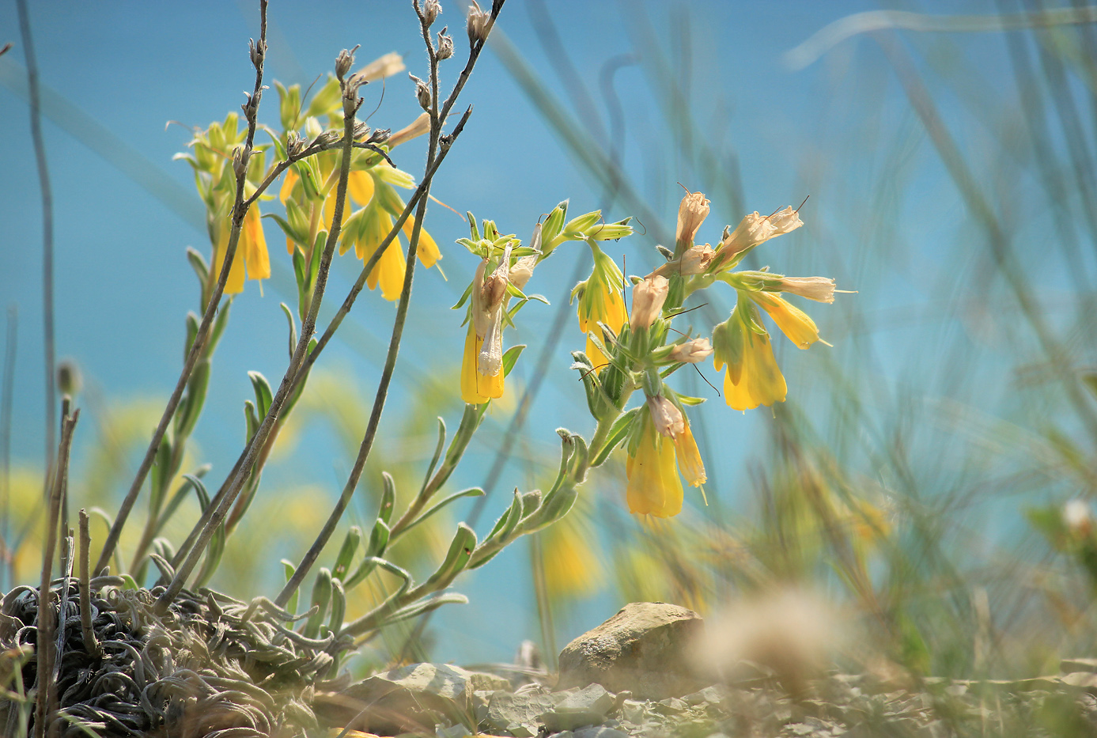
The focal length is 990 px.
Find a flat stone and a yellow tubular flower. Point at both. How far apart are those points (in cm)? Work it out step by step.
Flat stone: at (408, 698), depth: about 18.8 cm
Yellow tubular flower: at (475, 339), depth: about 17.7 cm
Difference across the image: about 6.9 cm
Depth difference = 18.8 - 17.7 = 1.1 cm
Total distance = sqrt(difference across the image^2 + depth difference^2) = sqrt(6.9^2 + 1.1^2) = 7.0 cm
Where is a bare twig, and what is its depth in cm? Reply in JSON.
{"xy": [87, 589], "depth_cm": 15.8}
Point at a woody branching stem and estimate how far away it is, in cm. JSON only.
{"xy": [293, 362], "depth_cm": 16.4}
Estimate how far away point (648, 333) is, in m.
0.17
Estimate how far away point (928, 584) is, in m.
0.13
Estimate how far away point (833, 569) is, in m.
0.14
